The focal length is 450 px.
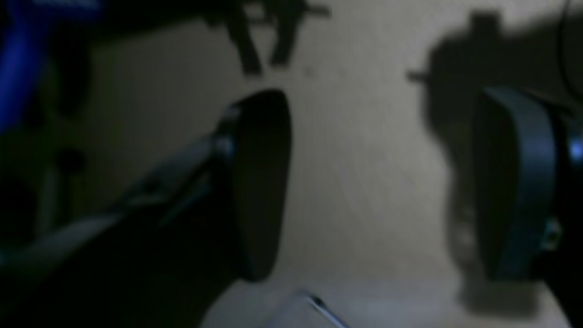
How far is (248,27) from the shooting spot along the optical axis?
34.7 cm

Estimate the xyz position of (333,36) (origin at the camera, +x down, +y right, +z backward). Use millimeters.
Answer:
(-88, 29, -309)

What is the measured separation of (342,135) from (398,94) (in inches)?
2.09

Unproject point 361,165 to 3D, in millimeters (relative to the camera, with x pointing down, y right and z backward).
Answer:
(1, 51, -322)

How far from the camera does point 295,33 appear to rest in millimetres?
325

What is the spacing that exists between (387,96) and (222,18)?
14.5 centimetres

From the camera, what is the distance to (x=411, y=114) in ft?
0.958

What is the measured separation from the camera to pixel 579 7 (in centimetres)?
21.6

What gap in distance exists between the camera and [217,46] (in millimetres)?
369

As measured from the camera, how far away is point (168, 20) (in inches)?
15.29

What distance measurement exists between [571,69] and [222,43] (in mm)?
253

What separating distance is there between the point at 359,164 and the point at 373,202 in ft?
0.098

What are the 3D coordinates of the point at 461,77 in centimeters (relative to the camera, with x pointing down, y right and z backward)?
(-5.4, 10.6, -26.6)

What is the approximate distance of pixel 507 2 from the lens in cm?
23.9

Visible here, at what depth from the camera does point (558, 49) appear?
0.228 metres

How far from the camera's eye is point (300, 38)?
324mm
